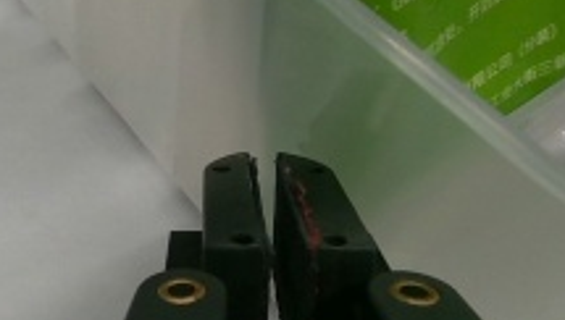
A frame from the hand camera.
Q: Is the spot at [356, 271] nearer the camera than the spot at [32, 93], or is it the reverse?
A: the spot at [356, 271]
Q: Is it the case that the spot at [314, 158] lies farther from the camera than the spot at [24, 226]? Answer yes or no.
A: no
Q: What distance is the spot at [182, 192] from the camera at? [cm]
A: about 16.2 cm
Q: How far is the spot at [185, 211] from me, looking through this camera? [cm]
A: about 15.8 cm
Q: The spot at [340, 216]: more than 10 cm from the lens or not? Answer yes or no.
A: no
Q: What's the spatial distance between the spot at [314, 158] and the spot at [340, 216]? [cm]
A: about 1.5 cm
